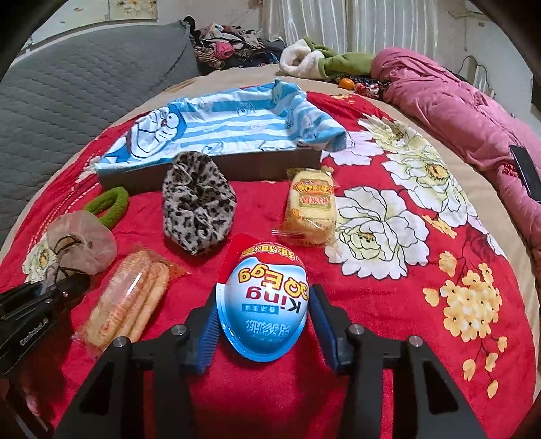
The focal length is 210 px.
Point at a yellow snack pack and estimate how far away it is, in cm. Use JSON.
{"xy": [311, 206], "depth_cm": 16.2}
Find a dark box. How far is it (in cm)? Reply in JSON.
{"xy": [271, 165], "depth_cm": 21.8}
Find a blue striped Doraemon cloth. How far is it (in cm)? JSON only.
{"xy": [220, 132], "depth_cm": 31.2}
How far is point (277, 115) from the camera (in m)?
0.34
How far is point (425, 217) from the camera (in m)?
0.17
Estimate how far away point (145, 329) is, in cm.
11.8
